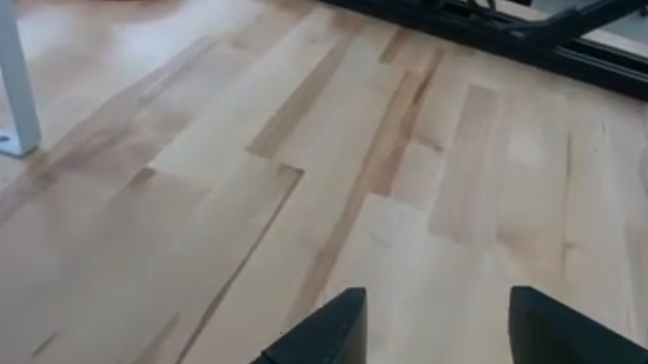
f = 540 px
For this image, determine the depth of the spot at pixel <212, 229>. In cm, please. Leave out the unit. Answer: 30.9
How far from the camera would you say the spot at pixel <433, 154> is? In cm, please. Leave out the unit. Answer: 39.5
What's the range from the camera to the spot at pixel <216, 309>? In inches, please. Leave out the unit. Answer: 10.5
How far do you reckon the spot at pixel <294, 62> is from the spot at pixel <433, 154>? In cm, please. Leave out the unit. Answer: 15.4
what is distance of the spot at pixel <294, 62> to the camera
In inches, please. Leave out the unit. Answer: 18.7
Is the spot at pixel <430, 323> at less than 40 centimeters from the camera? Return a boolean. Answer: True
